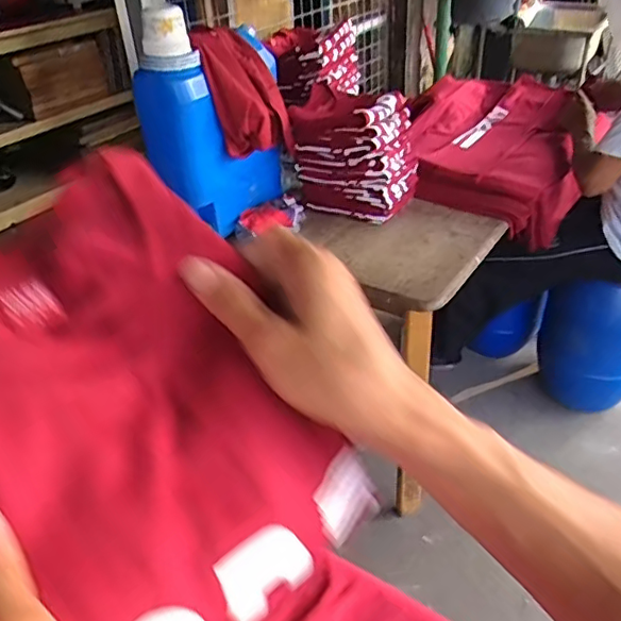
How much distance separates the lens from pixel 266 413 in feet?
0.896

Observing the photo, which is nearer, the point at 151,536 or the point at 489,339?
the point at 151,536

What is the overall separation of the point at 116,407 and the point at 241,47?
1.148 metres

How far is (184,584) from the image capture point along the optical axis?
0.224m

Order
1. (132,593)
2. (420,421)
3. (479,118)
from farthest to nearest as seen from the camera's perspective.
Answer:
(479,118) > (420,421) > (132,593)

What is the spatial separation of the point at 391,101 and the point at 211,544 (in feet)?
4.053

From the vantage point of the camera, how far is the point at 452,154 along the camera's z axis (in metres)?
1.562

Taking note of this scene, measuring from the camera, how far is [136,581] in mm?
215

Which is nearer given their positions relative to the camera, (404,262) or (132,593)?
(132,593)

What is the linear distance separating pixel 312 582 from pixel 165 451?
337mm

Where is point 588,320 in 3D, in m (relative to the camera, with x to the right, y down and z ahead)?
(0.735, 0.027, 1.567)

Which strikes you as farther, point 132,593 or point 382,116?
point 382,116

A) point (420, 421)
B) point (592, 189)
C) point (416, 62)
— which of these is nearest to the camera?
point (420, 421)

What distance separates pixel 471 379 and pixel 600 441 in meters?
0.463

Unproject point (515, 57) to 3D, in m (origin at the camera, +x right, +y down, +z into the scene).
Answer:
(0.795, -0.981, 2.301)

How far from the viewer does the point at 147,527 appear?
0.751ft

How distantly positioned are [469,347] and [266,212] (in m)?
0.917

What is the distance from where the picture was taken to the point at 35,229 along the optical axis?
308mm

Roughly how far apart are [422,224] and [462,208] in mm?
116

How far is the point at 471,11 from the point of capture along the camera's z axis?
7.542 feet

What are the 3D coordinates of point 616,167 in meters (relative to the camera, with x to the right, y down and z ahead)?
(0.728, -0.340, 1.410)

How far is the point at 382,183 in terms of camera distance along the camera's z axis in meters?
1.329

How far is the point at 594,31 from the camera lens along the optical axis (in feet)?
7.331
